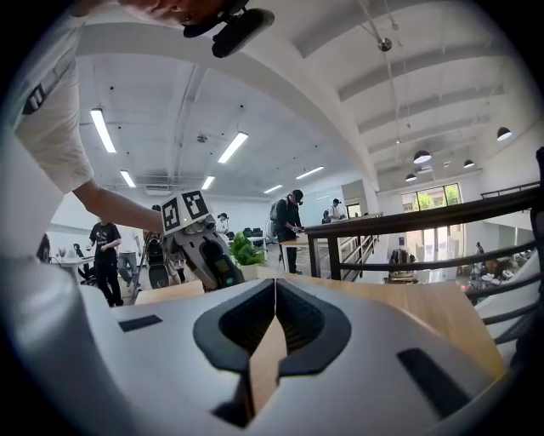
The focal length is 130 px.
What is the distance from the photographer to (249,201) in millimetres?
6898

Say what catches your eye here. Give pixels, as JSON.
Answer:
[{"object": "calculator", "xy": [222, 272]}]

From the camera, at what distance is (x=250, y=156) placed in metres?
4.53

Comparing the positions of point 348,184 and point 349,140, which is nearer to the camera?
point 349,140

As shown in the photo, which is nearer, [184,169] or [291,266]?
[291,266]

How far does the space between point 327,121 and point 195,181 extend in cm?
584.7

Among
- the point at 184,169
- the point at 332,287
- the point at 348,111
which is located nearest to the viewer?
the point at 332,287

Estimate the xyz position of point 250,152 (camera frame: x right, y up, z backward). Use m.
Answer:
(-0.899, 2.297, -4.318)

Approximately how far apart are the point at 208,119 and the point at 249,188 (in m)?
4.36

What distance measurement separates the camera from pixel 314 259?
30.94 inches

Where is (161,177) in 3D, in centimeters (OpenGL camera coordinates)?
(-459.2, 157.0, -405.4)

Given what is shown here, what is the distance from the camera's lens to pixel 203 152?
3.69 metres

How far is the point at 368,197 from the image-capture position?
4692 millimetres

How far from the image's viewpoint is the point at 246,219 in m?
6.67

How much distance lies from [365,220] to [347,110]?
387.9cm

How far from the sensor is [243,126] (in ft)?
9.86

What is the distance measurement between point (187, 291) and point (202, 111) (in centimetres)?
338.2

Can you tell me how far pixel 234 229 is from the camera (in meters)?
6.29
